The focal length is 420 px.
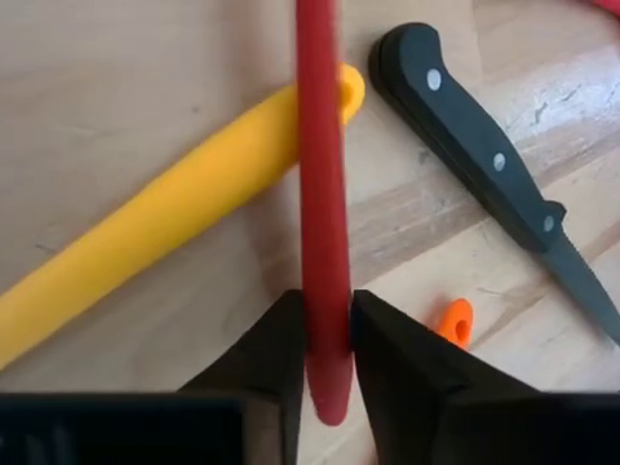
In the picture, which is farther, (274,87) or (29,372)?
(274,87)

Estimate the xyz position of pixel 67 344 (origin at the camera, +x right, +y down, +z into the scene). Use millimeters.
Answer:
(-52, 24, 86)

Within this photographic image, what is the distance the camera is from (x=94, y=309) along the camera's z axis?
0.088 meters

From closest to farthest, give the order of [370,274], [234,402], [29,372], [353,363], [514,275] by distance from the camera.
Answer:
[234,402] → [29,372] → [353,363] → [370,274] → [514,275]

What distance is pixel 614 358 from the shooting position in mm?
234

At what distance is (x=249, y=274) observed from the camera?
0.108 m

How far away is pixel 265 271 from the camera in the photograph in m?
0.110

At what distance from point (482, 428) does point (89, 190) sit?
8.2 centimetres

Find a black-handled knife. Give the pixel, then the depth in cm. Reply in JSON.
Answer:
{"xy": [477, 149], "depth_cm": 13.5}

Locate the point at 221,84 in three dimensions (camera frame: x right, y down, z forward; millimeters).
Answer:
(-21, -35, 98)

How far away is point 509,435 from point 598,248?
0.206 meters

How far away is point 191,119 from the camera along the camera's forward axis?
9.5cm

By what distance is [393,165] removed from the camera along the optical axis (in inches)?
5.16

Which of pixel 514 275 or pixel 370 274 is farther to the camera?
pixel 514 275

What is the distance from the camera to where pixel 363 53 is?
4.72 inches

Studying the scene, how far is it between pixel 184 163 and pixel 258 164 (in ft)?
0.056

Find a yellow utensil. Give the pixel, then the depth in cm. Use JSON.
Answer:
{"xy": [127, 258], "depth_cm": 8.5}

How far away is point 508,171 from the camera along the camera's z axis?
14.4cm
